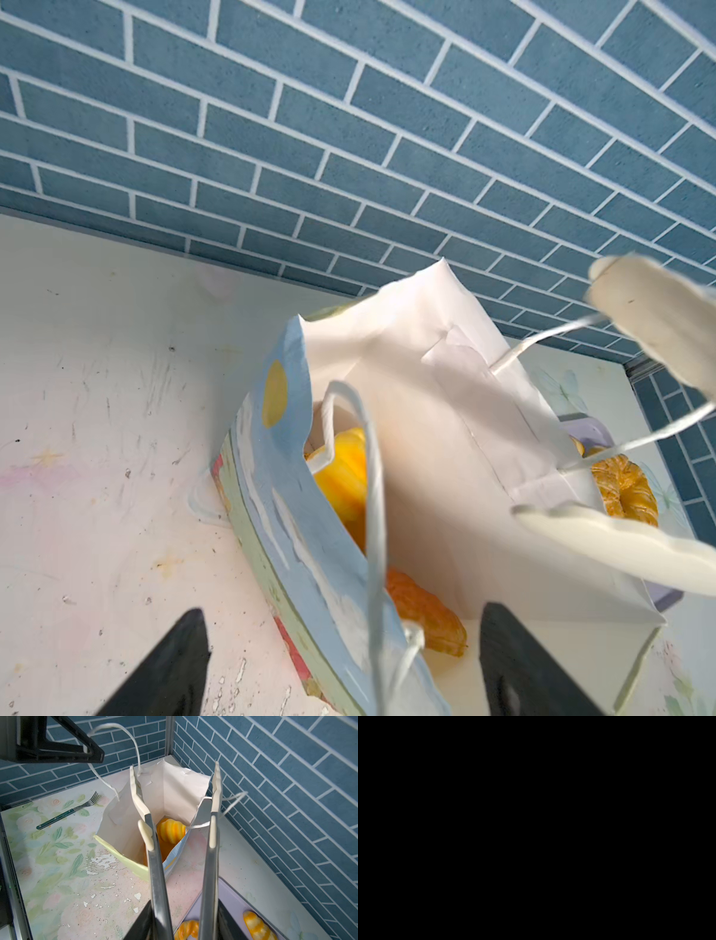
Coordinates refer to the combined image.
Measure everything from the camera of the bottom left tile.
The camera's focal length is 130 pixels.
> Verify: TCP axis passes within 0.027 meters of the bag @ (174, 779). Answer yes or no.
No.
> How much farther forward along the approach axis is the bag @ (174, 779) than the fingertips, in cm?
24.8 centimeters.
